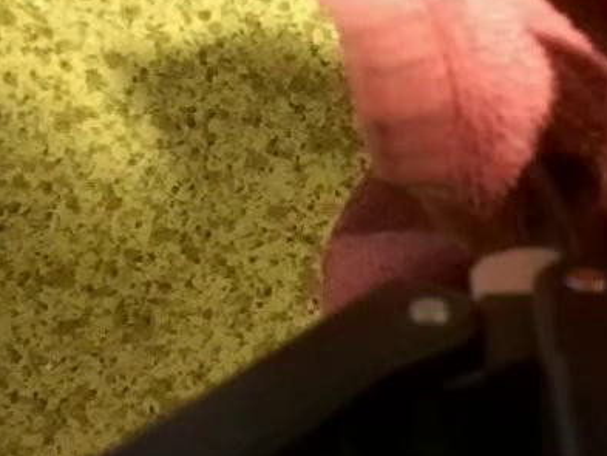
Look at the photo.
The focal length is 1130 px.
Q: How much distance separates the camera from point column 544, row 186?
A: 15.4 cm
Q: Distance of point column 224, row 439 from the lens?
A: 10.2 cm
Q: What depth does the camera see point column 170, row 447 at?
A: 10.2 cm
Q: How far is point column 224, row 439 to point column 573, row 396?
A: 3.1 cm
